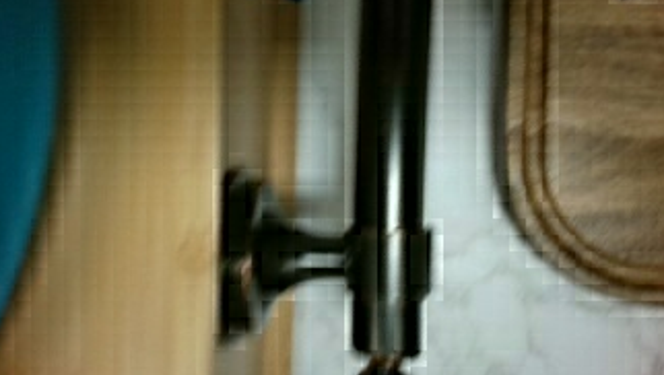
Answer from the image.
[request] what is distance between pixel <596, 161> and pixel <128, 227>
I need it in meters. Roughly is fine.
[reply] 0.18
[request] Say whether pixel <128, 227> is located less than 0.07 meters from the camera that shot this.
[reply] no
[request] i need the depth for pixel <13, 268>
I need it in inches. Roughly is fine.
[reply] 5
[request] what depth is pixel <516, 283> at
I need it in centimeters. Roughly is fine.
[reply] 27
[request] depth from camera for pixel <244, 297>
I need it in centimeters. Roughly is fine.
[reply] 18
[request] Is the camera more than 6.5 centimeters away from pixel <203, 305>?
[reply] yes
